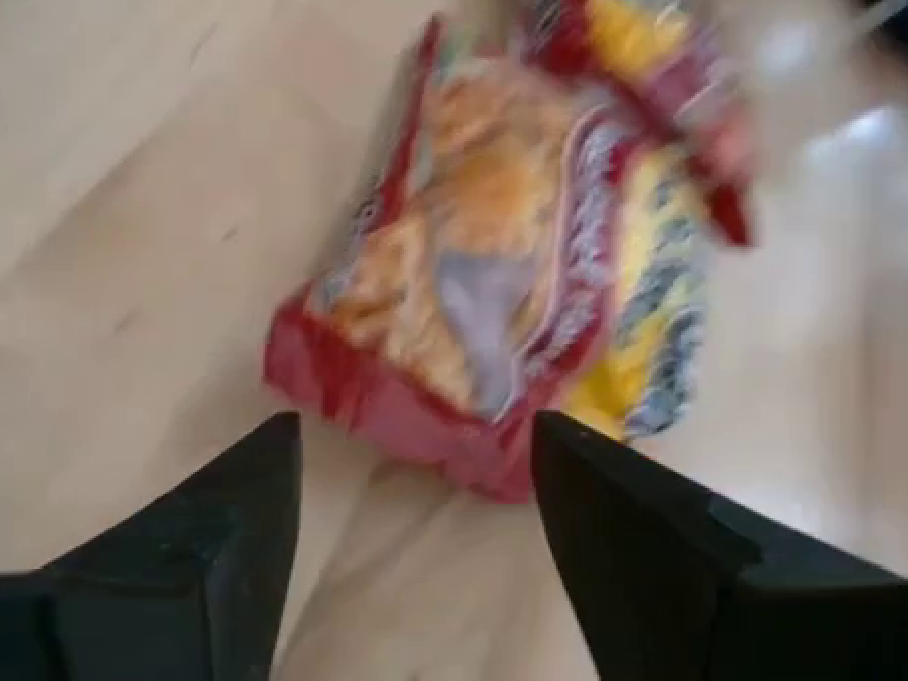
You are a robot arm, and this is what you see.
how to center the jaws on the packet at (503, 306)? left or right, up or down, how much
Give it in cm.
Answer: Right by 1.8 cm, up by 1.1 cm
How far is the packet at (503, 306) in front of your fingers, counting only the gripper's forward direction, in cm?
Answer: 3.4 cm
